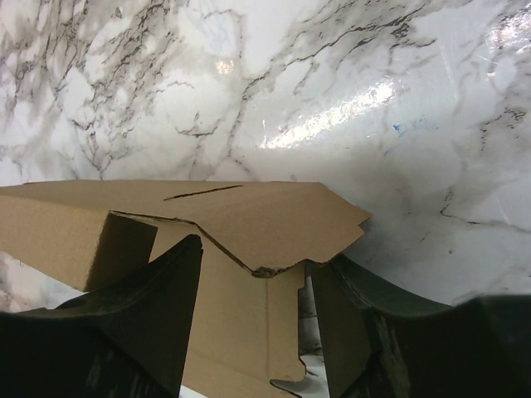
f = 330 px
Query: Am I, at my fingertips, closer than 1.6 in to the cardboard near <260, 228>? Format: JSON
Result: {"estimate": false}
